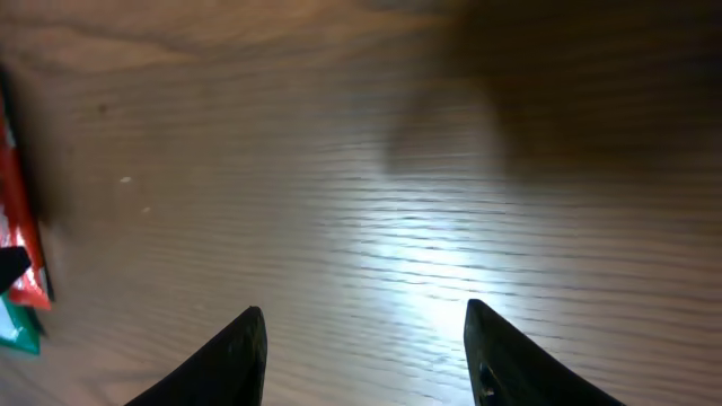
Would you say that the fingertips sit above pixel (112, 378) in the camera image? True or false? true
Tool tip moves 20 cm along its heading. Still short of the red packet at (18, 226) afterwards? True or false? false
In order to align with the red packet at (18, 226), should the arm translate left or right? left
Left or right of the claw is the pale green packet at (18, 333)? left
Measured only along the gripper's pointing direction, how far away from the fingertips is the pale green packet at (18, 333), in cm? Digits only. 12.5
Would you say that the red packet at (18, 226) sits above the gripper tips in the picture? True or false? true
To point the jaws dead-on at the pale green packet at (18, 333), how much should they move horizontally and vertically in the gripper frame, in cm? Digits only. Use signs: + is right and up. (-24.5, -12.4)
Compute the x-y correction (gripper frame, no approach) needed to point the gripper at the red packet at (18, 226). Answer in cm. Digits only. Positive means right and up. (-20.5, -3.3)
